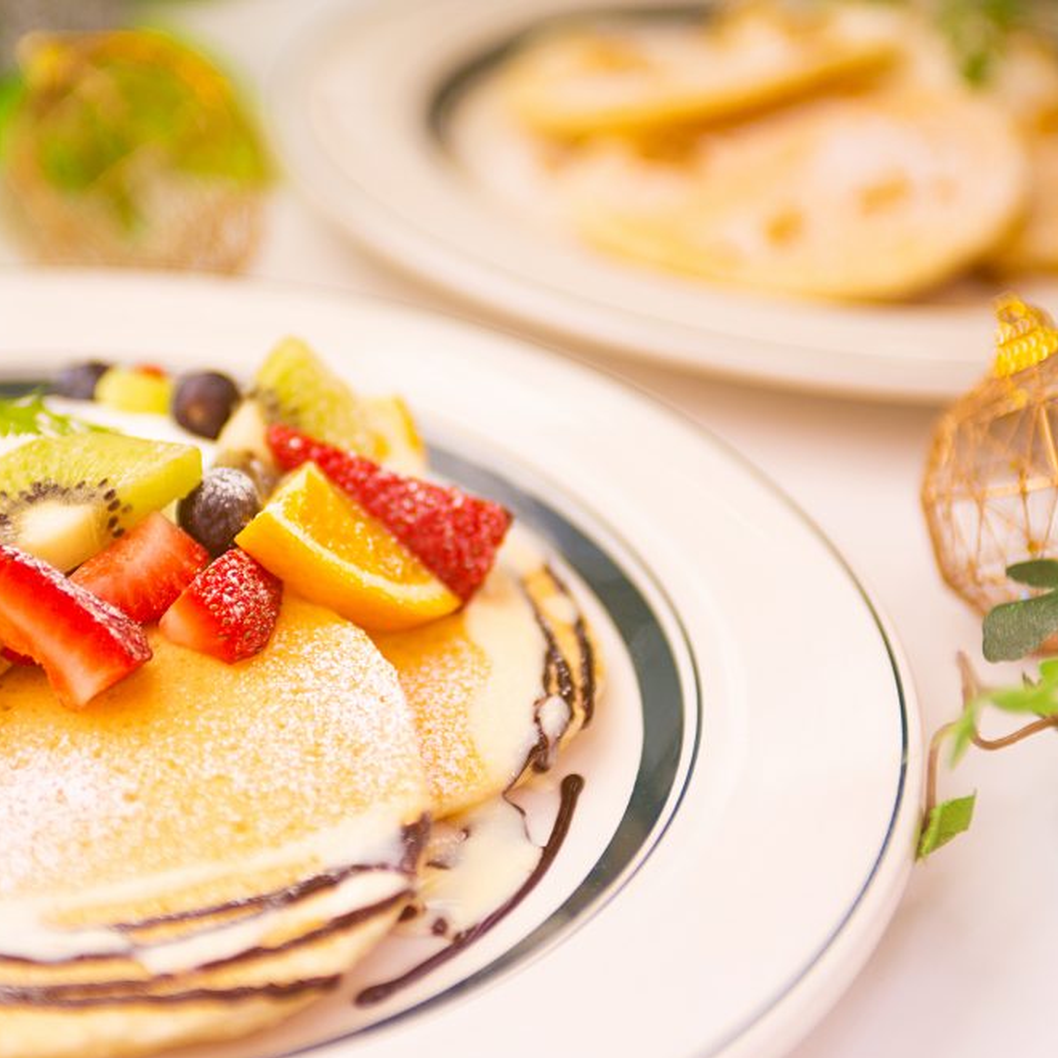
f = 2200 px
How far is the halved strawberry near (x=409, y=508) away from the kiwi fruit wedge near (x=69, y=492)? Use centimetres. Roughly is fine. Number only.
6
How far is the gold wire ornament near (x=132, y=154) away from the pancake near (x=96, y=860)? Use centimetres. Roughly is fine. Number only.
23
hey which is further back, the kiwi fruit wedge near (x=69, y=492) or the gold wire ornament near (x=132, y=154)
gold wire ornament
What's the distance to the orange slice near (x=342, y=557) from the camera position? Use centimetres. Roughly is fine. Number only.
36
Tell me which of the pancake near (x=96, y=860) and the halved strawberry near (x=409, y=508) is more distant from the lens.
halved strawberry
Not the length, the width: how wide is the gold wire ornament near (x=132, y=154)? Use centimetres. Roughly is fine. Number only.
6
